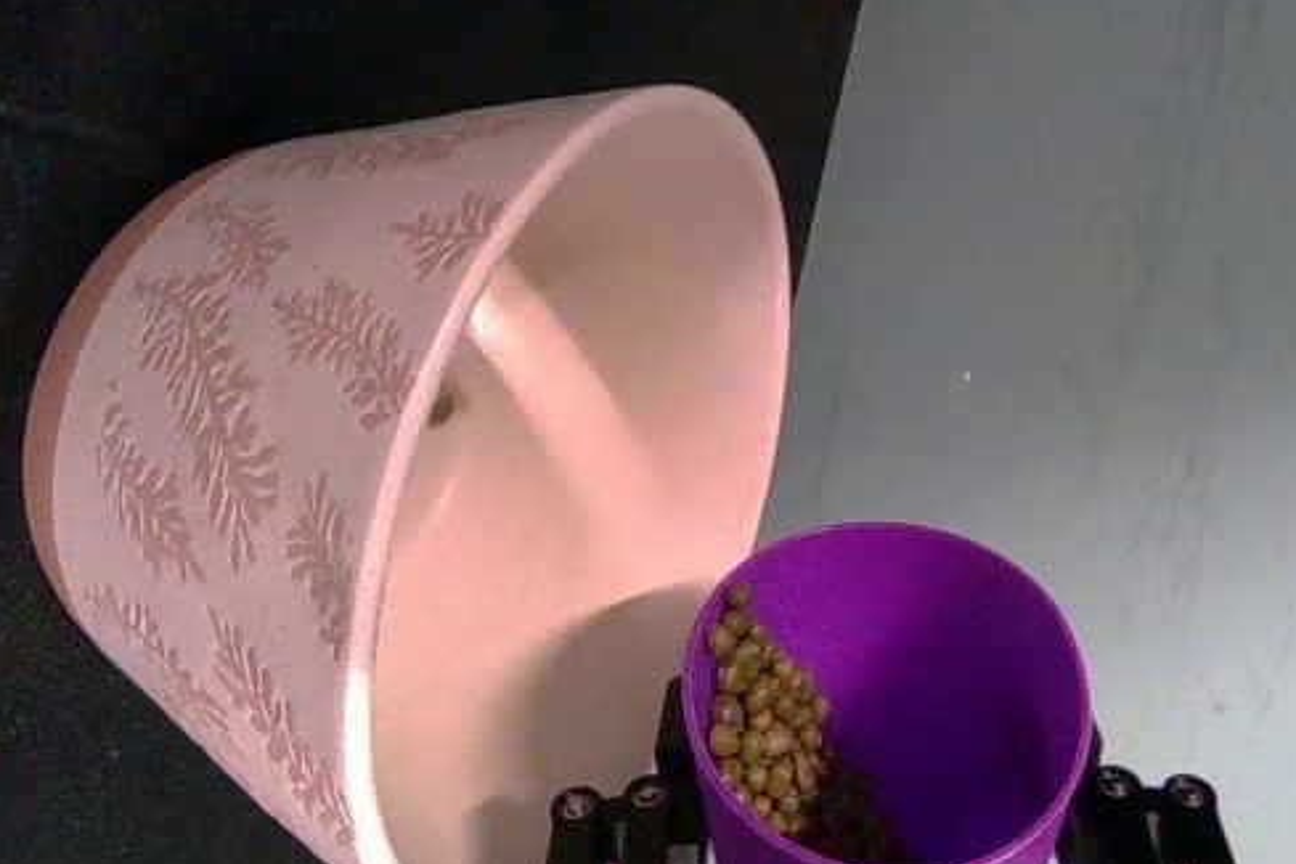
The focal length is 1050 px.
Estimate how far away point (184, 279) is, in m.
0.14
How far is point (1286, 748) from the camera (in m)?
0.66
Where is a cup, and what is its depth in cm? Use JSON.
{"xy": [907, 711], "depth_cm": 16.8}
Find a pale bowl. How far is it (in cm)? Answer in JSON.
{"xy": [486, 491], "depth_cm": 22.9}
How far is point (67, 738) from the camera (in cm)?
16.9
